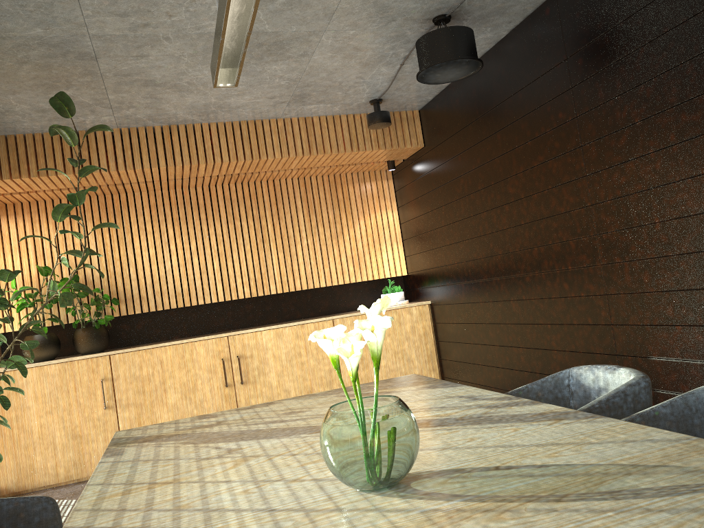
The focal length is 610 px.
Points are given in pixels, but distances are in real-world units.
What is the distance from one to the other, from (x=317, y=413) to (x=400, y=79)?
3.91 meters

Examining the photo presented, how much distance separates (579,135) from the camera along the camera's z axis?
4481mm

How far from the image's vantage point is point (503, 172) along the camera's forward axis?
5.53 m

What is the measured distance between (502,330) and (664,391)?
1.99 meters

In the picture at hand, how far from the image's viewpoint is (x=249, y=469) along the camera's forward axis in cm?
218

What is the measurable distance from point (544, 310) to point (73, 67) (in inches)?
166

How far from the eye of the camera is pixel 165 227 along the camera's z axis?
7283mm

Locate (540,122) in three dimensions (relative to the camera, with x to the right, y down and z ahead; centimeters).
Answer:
(152, -114, 490)

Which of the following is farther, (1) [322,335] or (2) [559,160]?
(2) [559,160]

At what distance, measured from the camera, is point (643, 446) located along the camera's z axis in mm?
1779

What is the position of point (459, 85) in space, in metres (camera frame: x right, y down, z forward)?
(1.08, -1.78, 6.09)

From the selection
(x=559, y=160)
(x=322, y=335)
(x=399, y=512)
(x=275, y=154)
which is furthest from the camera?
(x=275, y=154)

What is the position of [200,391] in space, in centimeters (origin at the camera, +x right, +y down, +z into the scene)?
(-165, 139, 665)

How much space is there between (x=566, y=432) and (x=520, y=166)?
3574mm

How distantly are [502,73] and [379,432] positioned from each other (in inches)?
174

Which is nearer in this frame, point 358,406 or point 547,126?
point 358,406

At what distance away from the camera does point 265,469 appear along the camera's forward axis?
7.01 feet

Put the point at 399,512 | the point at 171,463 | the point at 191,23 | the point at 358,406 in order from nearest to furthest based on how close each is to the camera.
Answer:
the point at 399,512 → the point at 358,406 → the point at 171,463 → the point at 191,23

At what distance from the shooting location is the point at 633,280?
4144 mm

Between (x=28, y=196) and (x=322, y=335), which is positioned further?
(x=28, y=196)

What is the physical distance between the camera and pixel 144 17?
4012mm

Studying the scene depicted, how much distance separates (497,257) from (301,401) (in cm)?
300

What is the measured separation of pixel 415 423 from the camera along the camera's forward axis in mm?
1765
